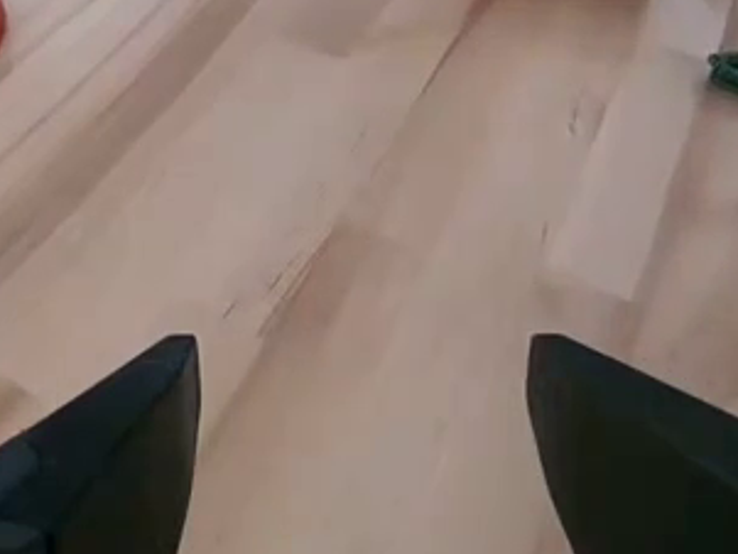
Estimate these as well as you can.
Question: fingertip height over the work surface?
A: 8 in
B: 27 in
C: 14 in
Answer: A

